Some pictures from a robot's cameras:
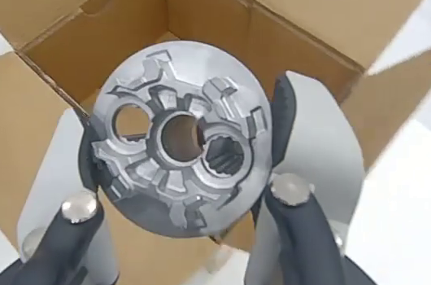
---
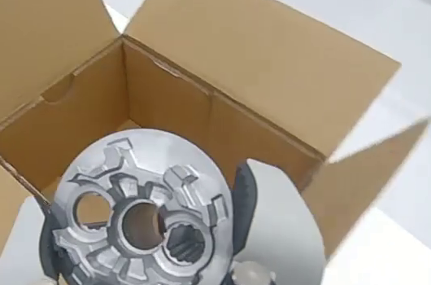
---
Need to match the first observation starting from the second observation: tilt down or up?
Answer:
Down
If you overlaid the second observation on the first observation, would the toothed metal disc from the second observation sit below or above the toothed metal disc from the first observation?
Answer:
Below
